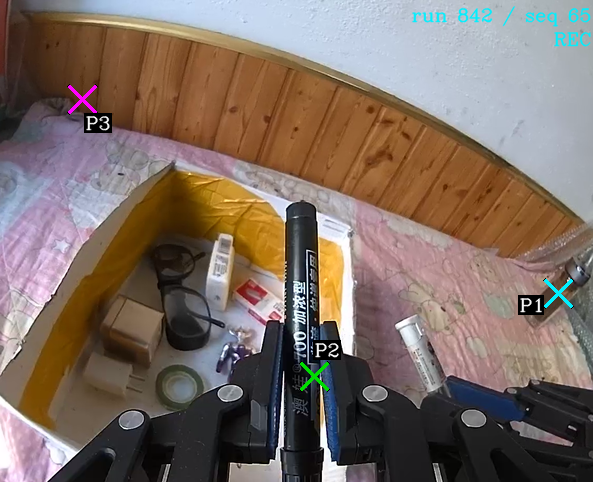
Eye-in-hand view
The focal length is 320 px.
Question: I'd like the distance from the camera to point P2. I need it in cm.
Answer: 10.9cm

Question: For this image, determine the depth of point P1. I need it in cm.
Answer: 54.7cm

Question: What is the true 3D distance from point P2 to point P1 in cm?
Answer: 73.1cm

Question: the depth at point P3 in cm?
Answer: 52.2cm

